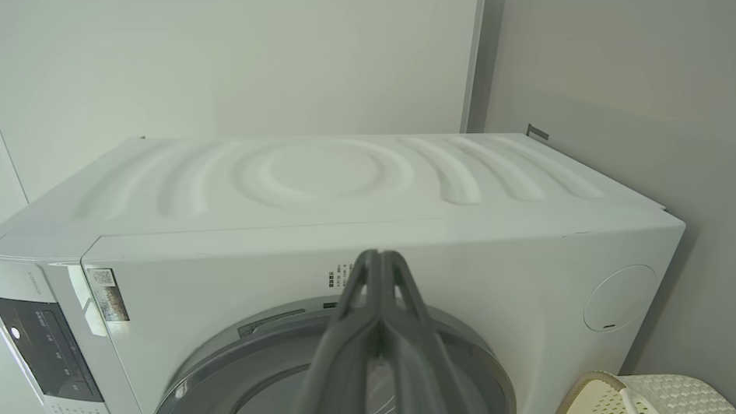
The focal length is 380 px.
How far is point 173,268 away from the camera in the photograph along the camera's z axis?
1.113 feet

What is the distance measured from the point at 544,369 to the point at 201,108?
810 mm

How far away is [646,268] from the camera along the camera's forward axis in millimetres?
443

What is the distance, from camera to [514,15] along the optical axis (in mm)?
872

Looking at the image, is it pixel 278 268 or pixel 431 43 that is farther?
pixel 431 43

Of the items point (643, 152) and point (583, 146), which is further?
point (583, 146)

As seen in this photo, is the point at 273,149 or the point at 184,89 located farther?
the point at 184,89

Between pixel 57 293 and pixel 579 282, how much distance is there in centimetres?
52.6

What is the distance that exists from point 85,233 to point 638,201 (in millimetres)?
603

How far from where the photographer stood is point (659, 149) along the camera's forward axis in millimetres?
502

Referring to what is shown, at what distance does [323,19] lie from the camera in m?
0.822

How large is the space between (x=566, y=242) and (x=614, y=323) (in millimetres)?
169

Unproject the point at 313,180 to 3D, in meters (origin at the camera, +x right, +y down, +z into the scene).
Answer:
(-0.065, -0.030, 0.463)

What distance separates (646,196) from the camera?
1.561ft

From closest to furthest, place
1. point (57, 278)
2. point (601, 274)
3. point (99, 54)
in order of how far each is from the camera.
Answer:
point (57, 278) → point (601, 274) → point (99, 54)

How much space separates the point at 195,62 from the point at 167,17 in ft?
0.303

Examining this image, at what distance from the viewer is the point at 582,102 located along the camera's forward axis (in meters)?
0.653

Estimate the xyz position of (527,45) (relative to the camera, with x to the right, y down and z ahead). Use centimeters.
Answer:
(33.6, -34.1, 82.5)

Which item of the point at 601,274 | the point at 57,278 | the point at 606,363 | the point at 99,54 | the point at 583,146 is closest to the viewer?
the point at 57,278

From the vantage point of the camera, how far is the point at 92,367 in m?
0.367

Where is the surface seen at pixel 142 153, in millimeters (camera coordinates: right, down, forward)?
(-319, -75, 542)

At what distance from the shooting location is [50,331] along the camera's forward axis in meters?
0.344

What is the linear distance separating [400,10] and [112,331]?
79.0cm
